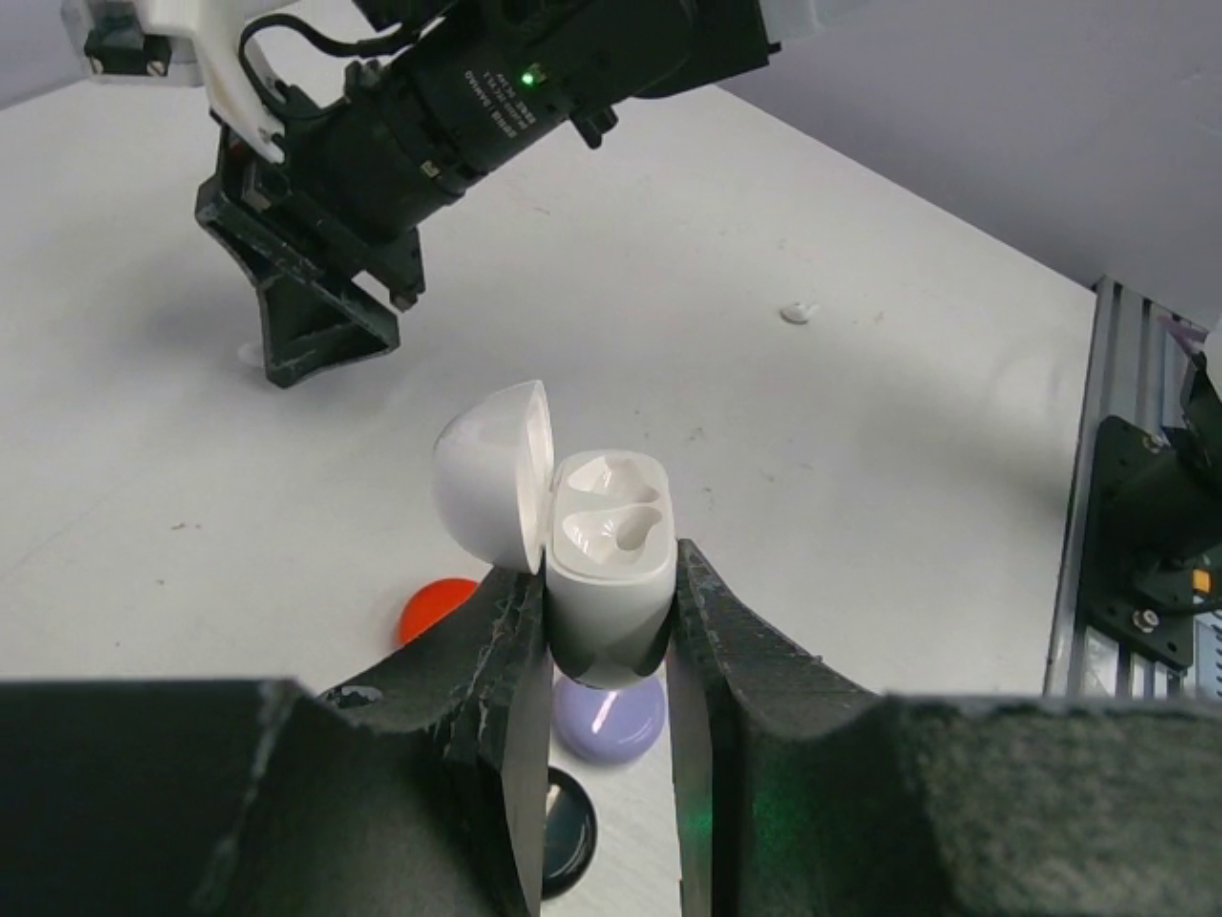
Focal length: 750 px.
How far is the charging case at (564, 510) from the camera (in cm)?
12.1
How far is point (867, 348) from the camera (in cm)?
53.9
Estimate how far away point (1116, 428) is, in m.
0.55
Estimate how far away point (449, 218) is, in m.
0.50
